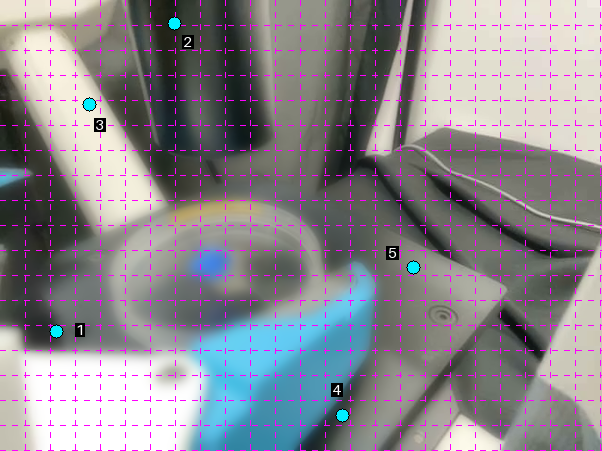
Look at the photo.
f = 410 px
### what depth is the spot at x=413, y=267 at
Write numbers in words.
Twenty-one centimetres.

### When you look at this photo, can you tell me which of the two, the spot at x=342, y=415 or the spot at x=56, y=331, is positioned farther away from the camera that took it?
The spot at x=56, y=331.

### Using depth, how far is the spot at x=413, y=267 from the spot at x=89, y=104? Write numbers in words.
Twenty-two centimetres.

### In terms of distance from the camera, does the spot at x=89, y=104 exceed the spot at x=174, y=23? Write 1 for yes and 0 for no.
1

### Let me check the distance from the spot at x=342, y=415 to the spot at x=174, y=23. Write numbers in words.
Fourteen centimetres.

